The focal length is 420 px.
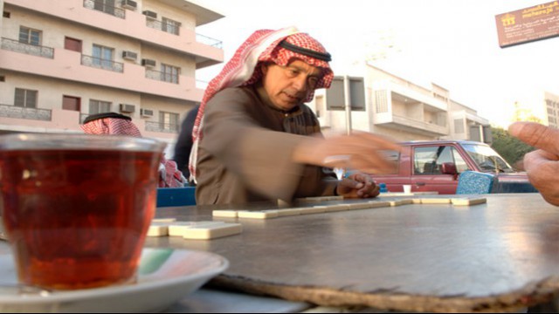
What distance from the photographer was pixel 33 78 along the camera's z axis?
16141mm

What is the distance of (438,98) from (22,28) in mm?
29615

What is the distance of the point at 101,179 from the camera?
1.34 feet

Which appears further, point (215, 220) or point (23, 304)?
point (215, 220)

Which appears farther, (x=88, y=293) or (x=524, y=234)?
(x=524, y=234)

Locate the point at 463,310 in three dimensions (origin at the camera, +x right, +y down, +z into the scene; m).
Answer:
(0.15, 0.12, 0.33)

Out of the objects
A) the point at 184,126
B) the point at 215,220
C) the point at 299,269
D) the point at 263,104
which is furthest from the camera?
the point at 184,126

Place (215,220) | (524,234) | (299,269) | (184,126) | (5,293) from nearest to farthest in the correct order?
(5,293), (299,269), (524,234), (215,220), (184,126)

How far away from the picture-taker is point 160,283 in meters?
0.31

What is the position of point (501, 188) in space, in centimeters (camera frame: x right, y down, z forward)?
(246, 35, 459)

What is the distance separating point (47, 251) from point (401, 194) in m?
2.39

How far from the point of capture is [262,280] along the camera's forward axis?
1.35ft

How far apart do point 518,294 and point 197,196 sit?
1.97m

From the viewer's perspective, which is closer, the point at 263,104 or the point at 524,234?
the point at 524,234

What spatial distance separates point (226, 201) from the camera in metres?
2.04

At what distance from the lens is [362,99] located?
19.9ft

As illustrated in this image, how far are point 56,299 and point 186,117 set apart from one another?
13.1ft

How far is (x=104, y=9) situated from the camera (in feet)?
60.3

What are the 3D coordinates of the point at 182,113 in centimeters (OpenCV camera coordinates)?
(-505, -226, 2173)

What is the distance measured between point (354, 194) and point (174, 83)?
19.6 m

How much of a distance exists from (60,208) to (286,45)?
1.77m

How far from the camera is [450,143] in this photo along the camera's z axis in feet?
21.6

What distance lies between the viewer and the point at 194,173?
2361mm
